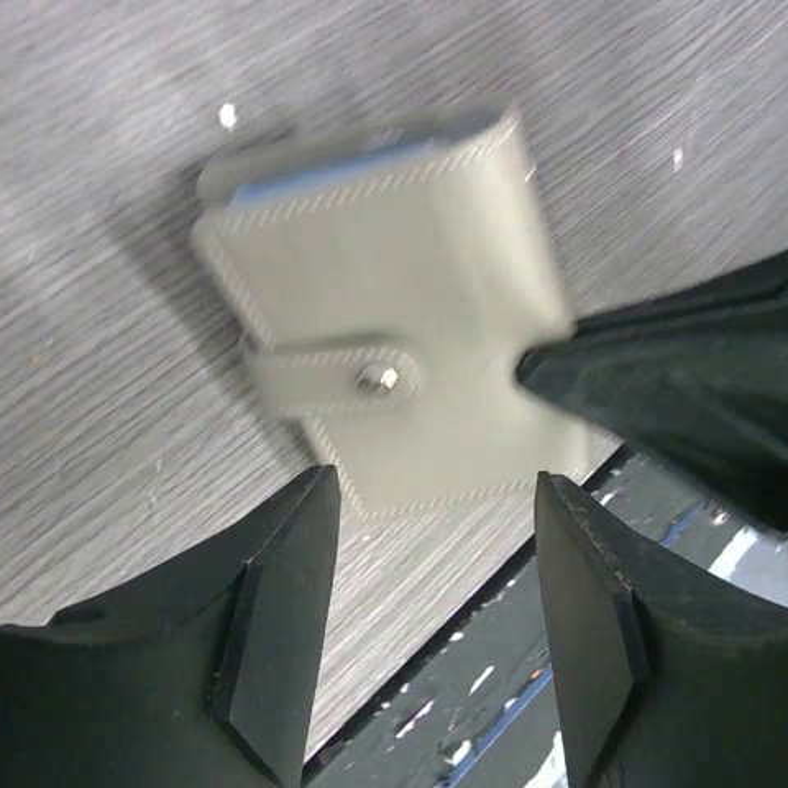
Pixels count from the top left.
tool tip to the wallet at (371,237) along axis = 4 cm
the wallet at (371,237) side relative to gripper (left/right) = left
